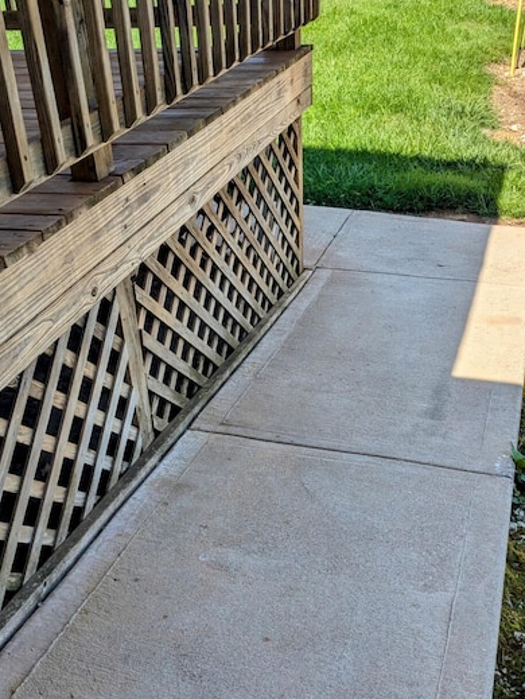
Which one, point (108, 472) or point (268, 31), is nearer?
point (108, 472)

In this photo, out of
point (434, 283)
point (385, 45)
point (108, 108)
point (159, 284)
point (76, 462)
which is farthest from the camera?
point (385, 45)

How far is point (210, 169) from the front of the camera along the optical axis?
310 centimetres

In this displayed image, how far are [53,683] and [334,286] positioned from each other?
2.83 meters

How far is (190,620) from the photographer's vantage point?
2.37 metres

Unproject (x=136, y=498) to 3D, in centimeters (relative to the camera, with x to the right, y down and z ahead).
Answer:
(-44, 52, 286)

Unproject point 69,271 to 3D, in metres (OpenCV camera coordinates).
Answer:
(-0.53, -0.21, 2.21)

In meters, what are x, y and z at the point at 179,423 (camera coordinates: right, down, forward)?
(-0.33, 0.29, 3.25)

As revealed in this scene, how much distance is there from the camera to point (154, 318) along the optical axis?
3043mm

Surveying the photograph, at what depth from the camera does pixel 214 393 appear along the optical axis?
137 inches

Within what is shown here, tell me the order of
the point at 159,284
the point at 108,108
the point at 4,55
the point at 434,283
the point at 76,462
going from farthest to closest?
the point at 434,283, the point at 159,284, the point at 76,462, the point at 108,108, the point at 4,55

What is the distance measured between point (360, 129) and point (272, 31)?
155 inches

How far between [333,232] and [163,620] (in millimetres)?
3364

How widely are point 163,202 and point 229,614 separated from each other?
1333 millimetres

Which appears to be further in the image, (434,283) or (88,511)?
(434,283)

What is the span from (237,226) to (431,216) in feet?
7.53

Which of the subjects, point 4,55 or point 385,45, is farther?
point 385,45

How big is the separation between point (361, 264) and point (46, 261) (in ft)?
9.70

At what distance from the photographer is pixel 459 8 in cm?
1198

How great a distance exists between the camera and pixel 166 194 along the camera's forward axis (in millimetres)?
2741

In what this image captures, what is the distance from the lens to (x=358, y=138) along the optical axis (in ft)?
22.9

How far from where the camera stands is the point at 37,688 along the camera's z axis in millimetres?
2157

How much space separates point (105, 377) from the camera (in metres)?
2.70
